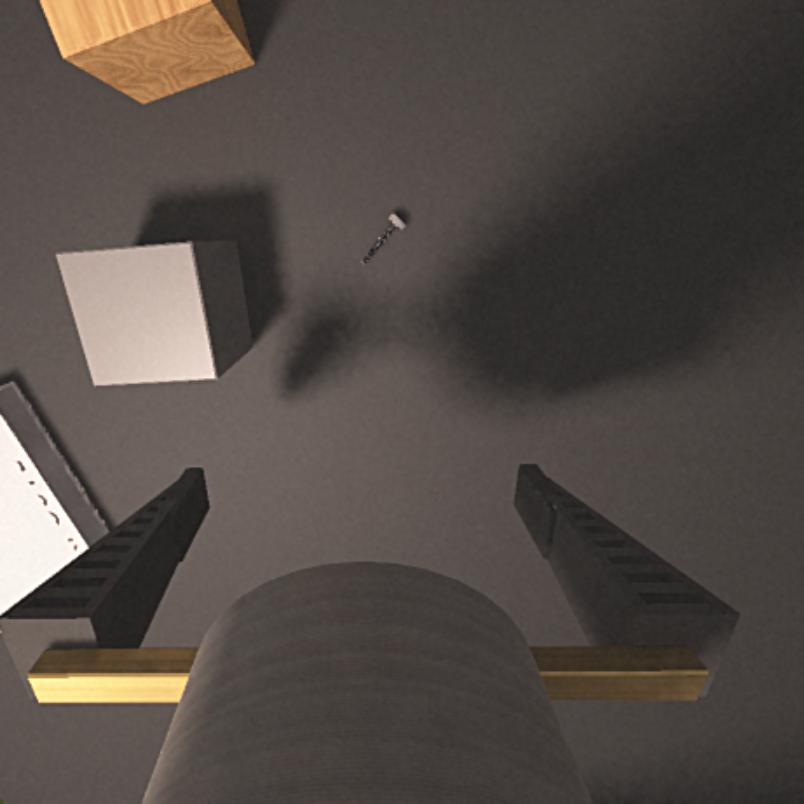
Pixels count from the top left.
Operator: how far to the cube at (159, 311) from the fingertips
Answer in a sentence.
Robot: The Euclidean distance from the gripper fingertips to the cube at (159, 311) is 9 centimeters.
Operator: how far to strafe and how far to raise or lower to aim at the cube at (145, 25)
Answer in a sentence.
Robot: To line the gripper up with the cube at (145, 25), it should move 6 centimeters left and 13 centimeters up.
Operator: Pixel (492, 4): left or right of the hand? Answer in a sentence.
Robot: To bring the tool in line with pixel (492, 4), nudge it right.
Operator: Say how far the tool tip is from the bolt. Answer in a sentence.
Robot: The Euclidean distance from the gripper fingertips to the bolt is 9 centimeters.
